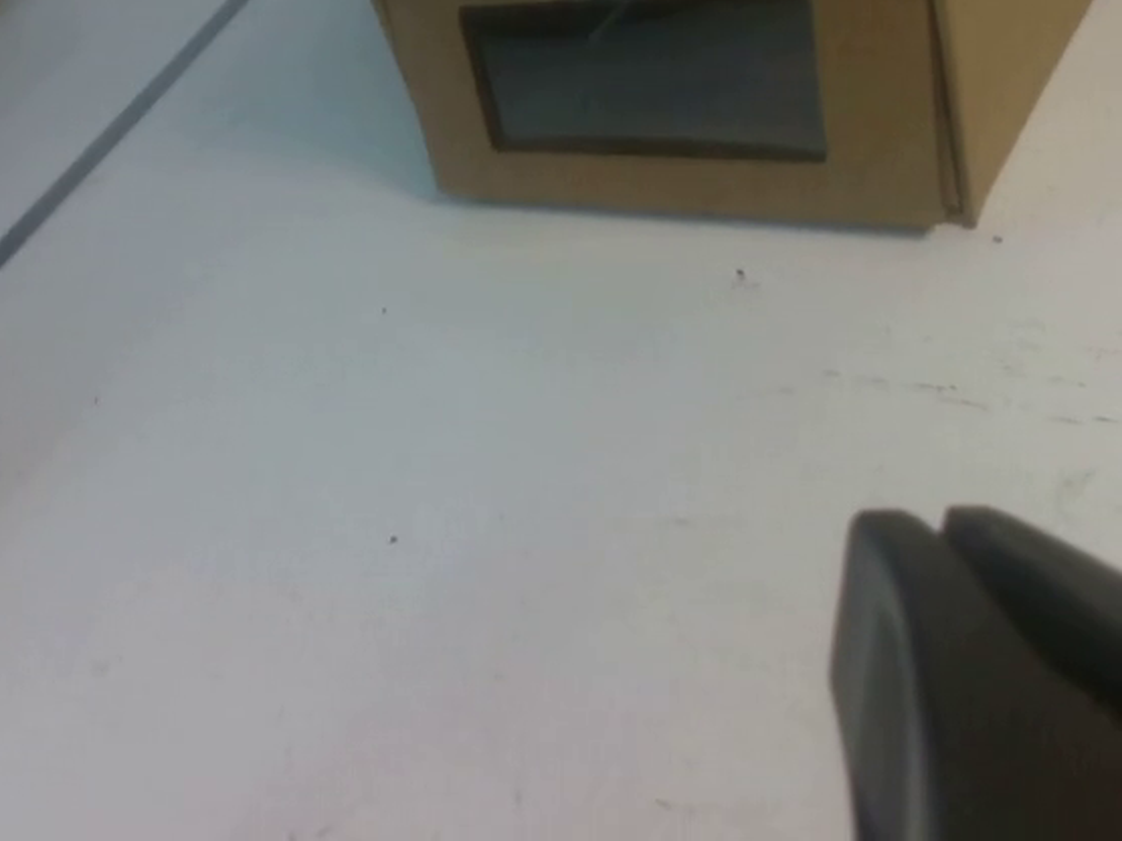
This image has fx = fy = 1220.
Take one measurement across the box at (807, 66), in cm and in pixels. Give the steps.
True size ≈ 31.6 cm
Endpoints: (421, 119), (1072, 31)
Size in pixels = √((1072 - 421)² + (119 - 31)²) = 657 px
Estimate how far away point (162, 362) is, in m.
0.676
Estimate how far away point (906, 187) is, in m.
0.508
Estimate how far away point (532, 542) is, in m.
0.472
